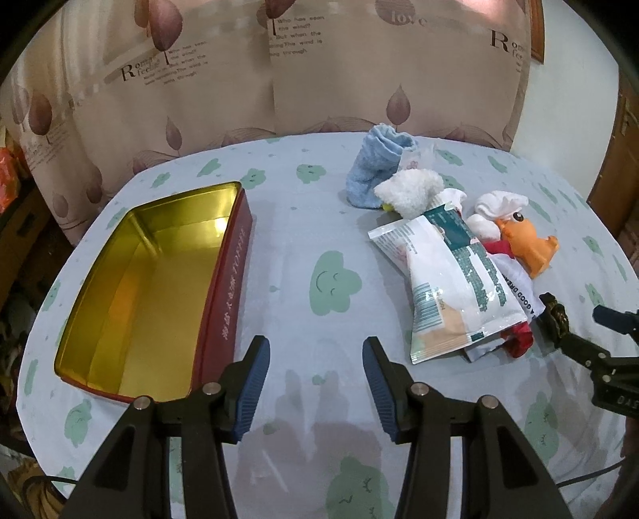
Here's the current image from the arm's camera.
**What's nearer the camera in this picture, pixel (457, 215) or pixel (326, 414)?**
Pixel (326, 414) is in front.

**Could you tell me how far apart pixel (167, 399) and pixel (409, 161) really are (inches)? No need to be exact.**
That's roughly 12 inches.

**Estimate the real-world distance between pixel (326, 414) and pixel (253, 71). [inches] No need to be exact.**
That's roughly 21 inches.

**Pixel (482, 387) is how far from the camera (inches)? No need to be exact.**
The depth is 5 inches.

